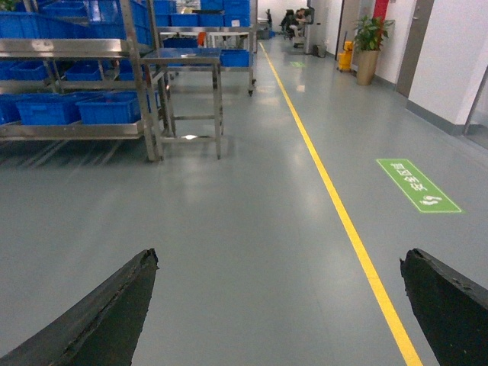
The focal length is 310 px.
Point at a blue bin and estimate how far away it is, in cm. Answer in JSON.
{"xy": [116, 108], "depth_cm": 212.7}
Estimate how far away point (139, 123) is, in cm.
223.7
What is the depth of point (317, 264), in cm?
148.4
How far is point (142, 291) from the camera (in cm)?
8.7
